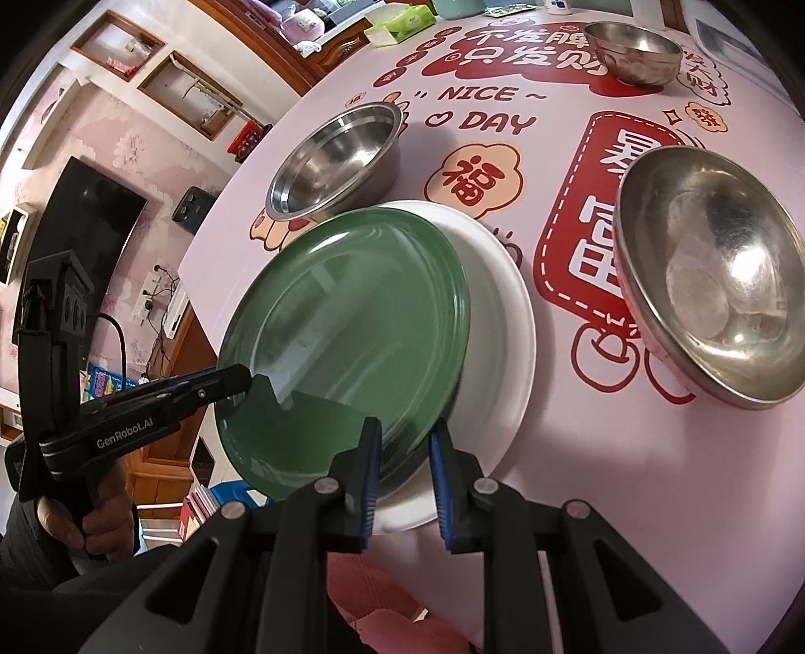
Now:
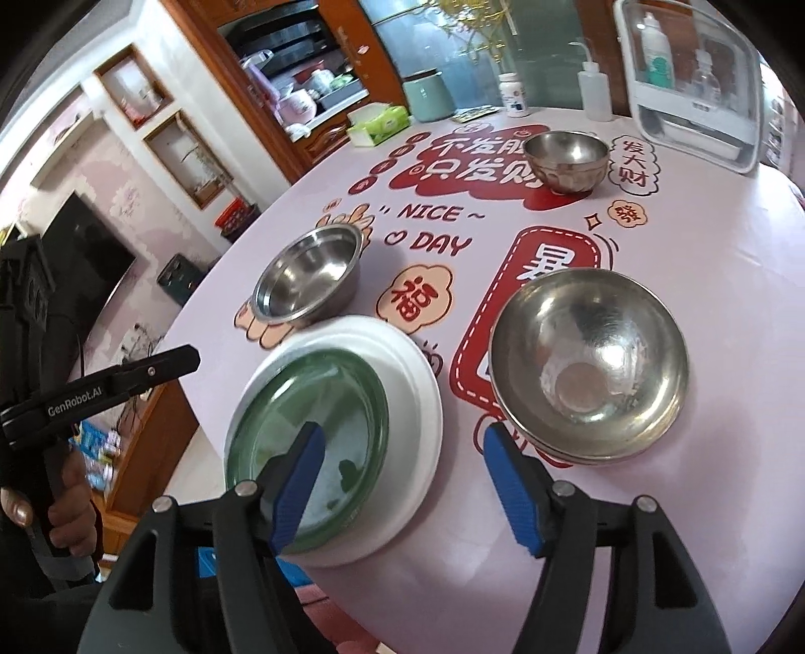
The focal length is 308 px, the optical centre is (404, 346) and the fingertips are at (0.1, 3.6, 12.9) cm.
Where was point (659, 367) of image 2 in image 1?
[800, 295]
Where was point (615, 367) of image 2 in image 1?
[747, 281]
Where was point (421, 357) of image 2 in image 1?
[496, 244]
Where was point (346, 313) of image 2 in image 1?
[386, 200]
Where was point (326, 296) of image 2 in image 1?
[360, 177]
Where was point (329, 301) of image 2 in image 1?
[363, 184]
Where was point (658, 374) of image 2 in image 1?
[800, 302]
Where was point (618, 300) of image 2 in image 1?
[746, 198]
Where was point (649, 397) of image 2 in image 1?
[797, 328]
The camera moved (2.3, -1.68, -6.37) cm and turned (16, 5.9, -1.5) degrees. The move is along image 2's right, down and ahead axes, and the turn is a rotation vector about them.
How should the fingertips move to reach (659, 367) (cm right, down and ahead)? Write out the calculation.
In image 1: (800, 295)
Lens distortion: too large to triangulate
Estimated depth ≈ 12.7 cm
Right of the camera ≈ 14.2 cm
Down from the camera ≈ 1.2 cm
From the fingertips = (right, down, depth) - fingertips = (14.2, 1.2, 12.7) - (0.1, 3.6, 12.9) = (14.1, -2.4, -0.2) cm
Would closing now pinch that exact spot? no
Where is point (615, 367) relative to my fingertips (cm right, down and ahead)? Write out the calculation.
In image 1: (747, 281)
Lens distortion: too large to triangulate
Estimated depth ≈ 15.5 cm
Right of the camera ≈ 12.9 cm
Down from the camera ≈ 1.3 cm
From the fingertips = (right, down, depth) - fingertips = (12.9, 1.3, 15.5) - (0.1, 3.6, 12.9) = (12.8, -2.3, 2.6) cm
Would closing now pinch that exact spot? no
